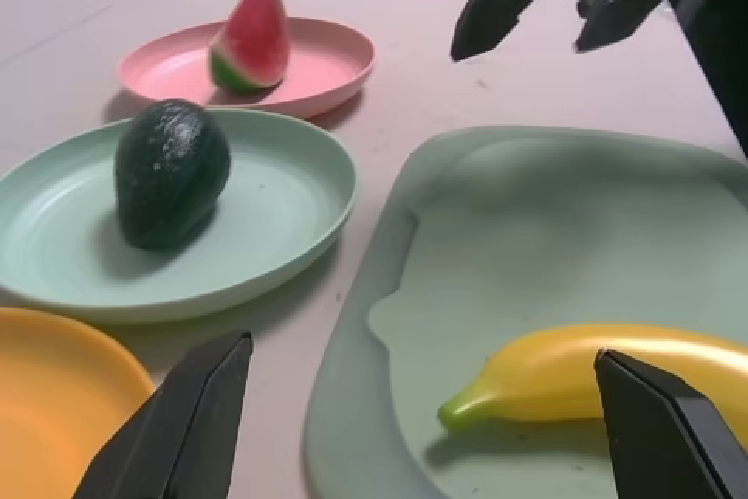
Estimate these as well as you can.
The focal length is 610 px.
lens-to-avocado distance = 12in
width (the avocado) = 2in
the pink plate depth from viewpoint = 19in
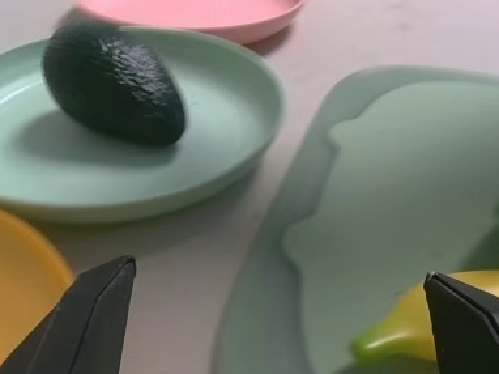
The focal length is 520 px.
lens-to-avocado distance = 11in
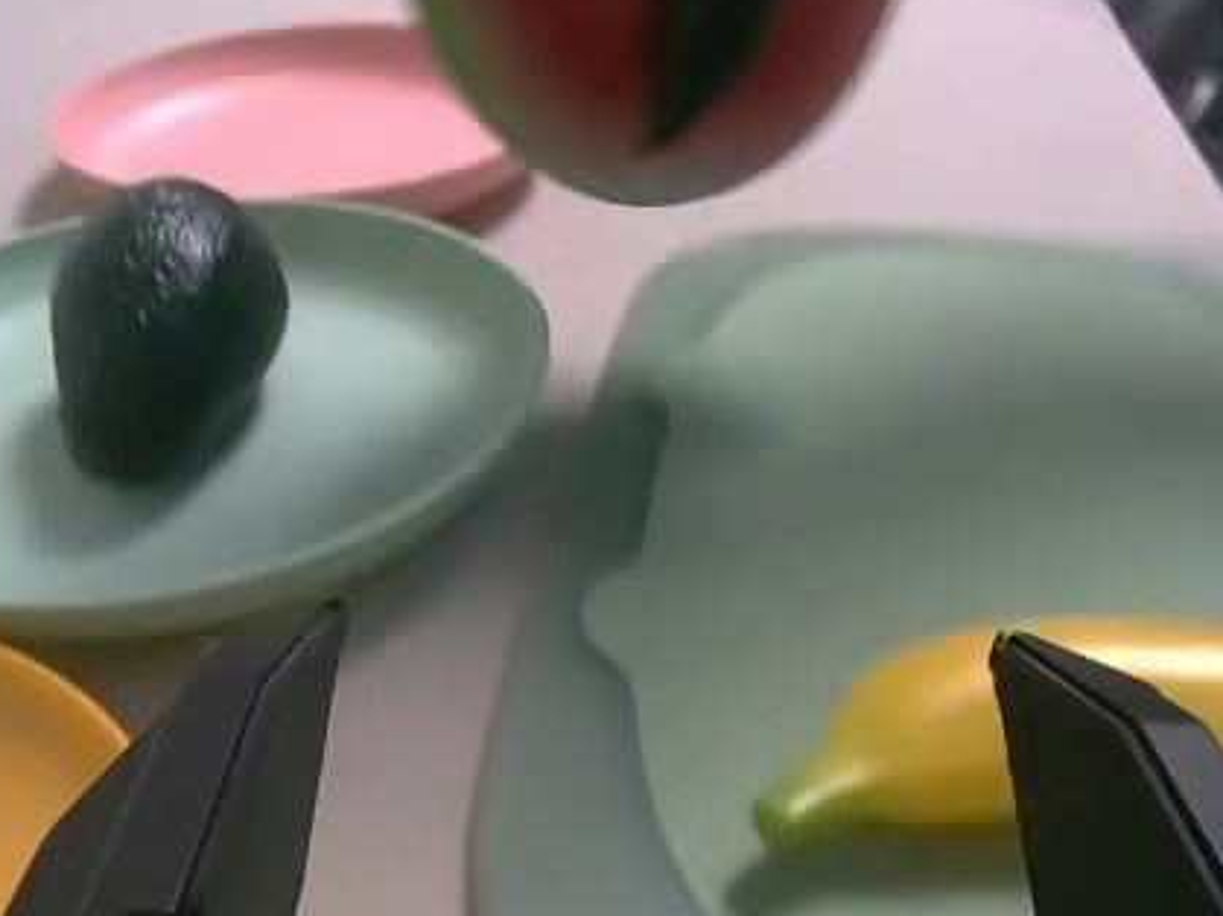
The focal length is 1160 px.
lens-to-avocado distance = 11in
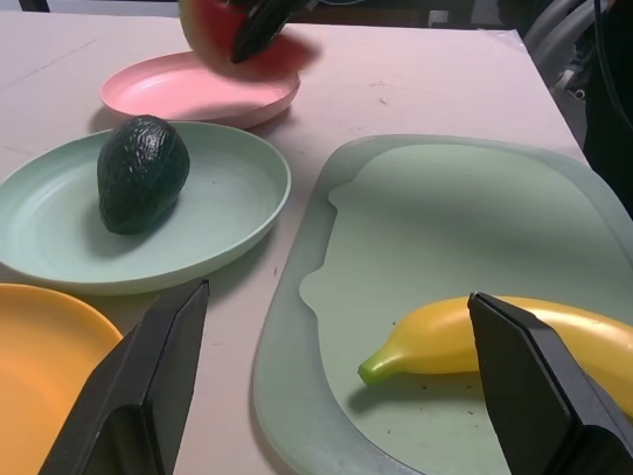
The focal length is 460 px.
lens-to-avocado distance = 11in
